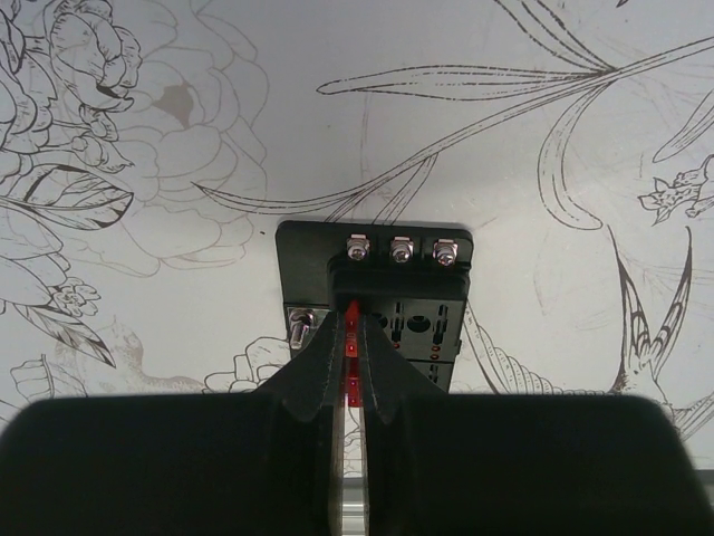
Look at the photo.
What's the range from the camera to the spot at 541,172? I need it in centimeters.
=> It's roughly 13.9 centimetres from the lens.
Which sits closer to the camera, the spot at 401,102 or the spot at 97,159, in this frame?
=> The spot at 401,102, by the look of it.
Judging from the image, how far is the fuse box at 417,318 from the spot at 466,168? I need it in centimeters.
=> 5.4 centimetres or so.
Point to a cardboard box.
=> The camera can't see the cardboard box from here.
